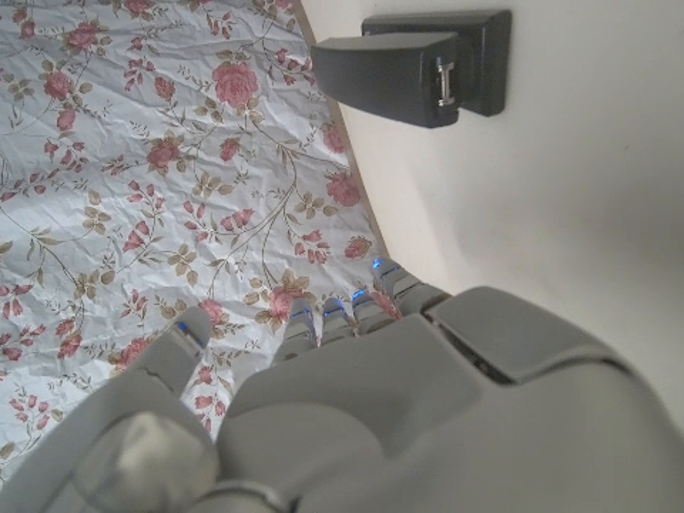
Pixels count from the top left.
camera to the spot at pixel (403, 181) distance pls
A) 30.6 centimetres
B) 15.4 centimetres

A

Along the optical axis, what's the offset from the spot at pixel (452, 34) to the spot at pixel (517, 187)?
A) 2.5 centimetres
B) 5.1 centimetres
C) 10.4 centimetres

A

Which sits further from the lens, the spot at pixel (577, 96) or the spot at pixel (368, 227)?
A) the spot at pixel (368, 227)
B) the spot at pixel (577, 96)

A

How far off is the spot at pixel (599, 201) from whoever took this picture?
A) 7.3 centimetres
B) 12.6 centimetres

B

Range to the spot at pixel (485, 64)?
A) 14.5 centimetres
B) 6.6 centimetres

A

